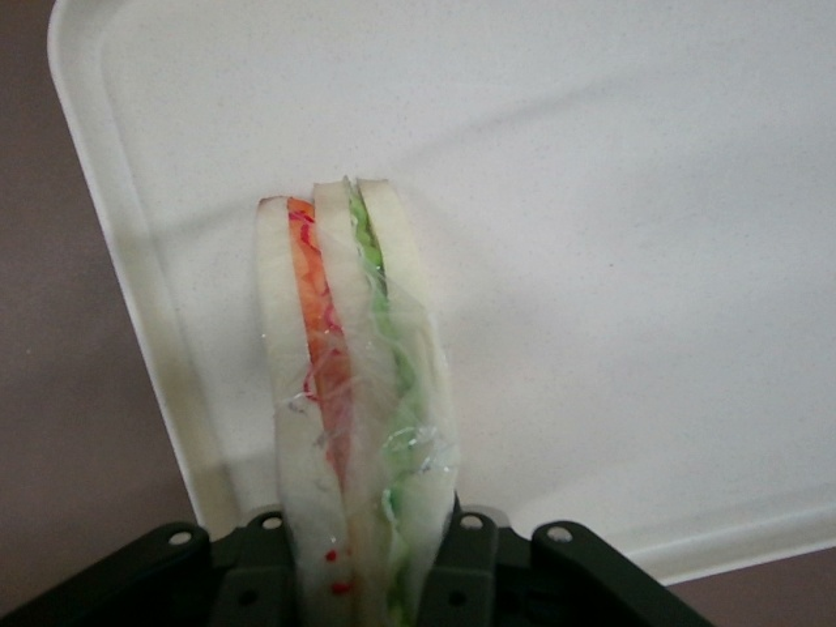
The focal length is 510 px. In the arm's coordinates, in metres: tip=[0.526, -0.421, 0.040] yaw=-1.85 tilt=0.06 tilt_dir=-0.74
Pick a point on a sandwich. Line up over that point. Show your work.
Sandwich: at (350, 392)
Where the gripper would land: (384, 482)
Error right in the picture ≈ -0.006 m
Error up in the picture ≈ 0.040 m
Picture right, in the arm's axes = (cos(yaw), sin(yaw)) = (cos(-1.85), sin(-1.85)) = (-0.276, -0.961)
Picture up, in the arm's axes = (-sin(yaw), cos(yaw)) = (0.961, -0.276)
Move = error right * picture right + error up * picture up = -0.006 * (-0.276, -0.961) + 0.040 * (0.961, -0.276) = (0.040, -0.005) m
Target = tip + move = (0.526, -0.421) + (0.040, -0.005) = (0.566, -0.426) m
Length of the move = sqrt(0.040^2 + (-0.005)^2) = 0.040 m
Lined up before the move (within 0.02 m)? 0.040 >= 0.02, so no
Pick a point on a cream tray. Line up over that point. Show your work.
Cream tray: at (588, 234)
Where the gripper would land: (384, 482)
Error right in the picture ≈ 0.077 m
Error up in the picture ≈ 0.081 m
Picture right, in the arm's axes = (cos(yaw), sin(yaw)) = (cos(-1.85), sin(-1.85)) = (-0.276, -0.961)
Picture up, in the arm's axes = (-sin(yaw), cos(yaw)) = (0.961, -0.276)
Move = error right * picture right + error up * picture up = 0.077 * (-0.276, -0.961) + 0.081 * (0.961, -0.276) = (0.057, -0.096) m
Target = tip + move = (0.526, -0.421) + (0.057, -0.096) = (0.583, -0.517) m
Length of the move = sqrt(0.057^2 + (-0.096)^2) = 0.112 m
Lined up before the move (within 0.02 m)? 0.112 >= 0.02, so no
